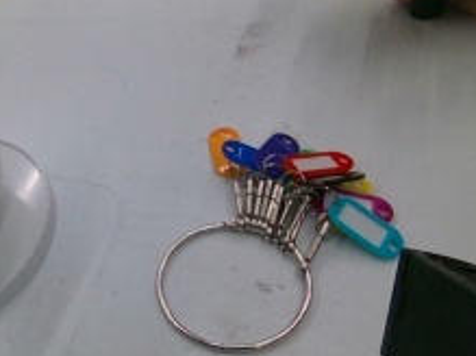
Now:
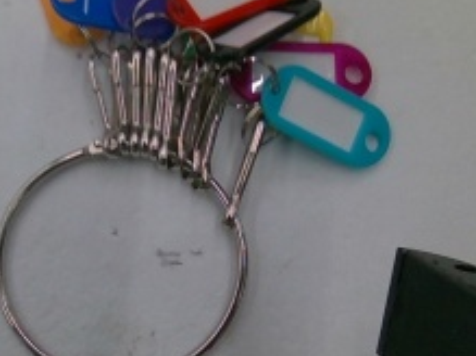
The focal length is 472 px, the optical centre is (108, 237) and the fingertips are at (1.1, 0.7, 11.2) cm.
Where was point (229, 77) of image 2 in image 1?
[311, 198]
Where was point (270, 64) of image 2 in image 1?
[335, 195]
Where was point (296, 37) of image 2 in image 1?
[351, 190]
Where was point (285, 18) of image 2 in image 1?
[344, 176]
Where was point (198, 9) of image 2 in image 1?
[298, 167]
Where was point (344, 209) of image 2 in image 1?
[374, 279]
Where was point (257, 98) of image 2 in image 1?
[325, 210]
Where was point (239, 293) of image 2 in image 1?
[305, 311]
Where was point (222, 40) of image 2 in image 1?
[309, 180]
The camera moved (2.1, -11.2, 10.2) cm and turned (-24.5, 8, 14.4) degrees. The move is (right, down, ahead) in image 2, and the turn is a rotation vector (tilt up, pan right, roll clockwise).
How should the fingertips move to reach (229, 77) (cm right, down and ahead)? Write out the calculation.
Same point in image 1: (311, 198)
Lens distortion: small
With the camera's turn undone = (311, 198) rotated by (24.5, -8, -14.4) degrees = (218, -67)
Disparity in y = -67 - 77 = -144 px
Pixels from centre = -67 - 237 = -304 px
Depth = (focal length * move down - pixels from centre * move ahead) / disparity = (472 * (-11.2) - (-304) * 10.2) / (-144) = (-5286.4 - (-3100.8)) / (-144) = -2185.6 / (-144) = 15.2 cm
Right of the camera = (x - centre x) * depth / focal length = (229 - 108) * 15.2 / 472 = 3.9 cm
Down from the camera = (y - centre y) * depth / focal length = (77 - 237) * 15.2 / 472 = -5.2 cm
Offset = (right, down, depth) - fingertips = (3.9, -5.2, 15.2) - (1.1, 0.7, 11.2) = (2.8, -5.9, 4.0) cm
Is that point where the fingertips would close? no
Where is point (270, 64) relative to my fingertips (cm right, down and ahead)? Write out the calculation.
Same point in image 1: (335, 195)
Lens distortion: small
With the camera's turn undone = (335, 195) rotated by (24.5, -8, -14.4) degrees = (242, -77)
Disparity in y = -77 - 64 = -141 px
Pixels from centre = -77 - 237 = -314 px
Depth = (focal length * move down - pixels from centre * move ahead) / disparity = (472 * (-11.2) - (-314) * 10.2) / (-141) = (-5286.4 - (-3202.8)) / (-141) = -2083.6 / (-141) = 14.8 cm
Right of the camera = (x - centre x) * depth / focal length = (270 - 108) * 14.8 / 472 = 5.1 cm
Down from the camera = (y - centre y) * depth / focal length = (64 - 237) * 14.8 / 472 = -5.4 cm
Offset = (right, down, depth) - fingertips = (5.1, -5.4, 14.8) - (1.1, 0.7, 11.2) = (4.0, -6.1, 3.6) cm
Is that point where the fingertips would close? no
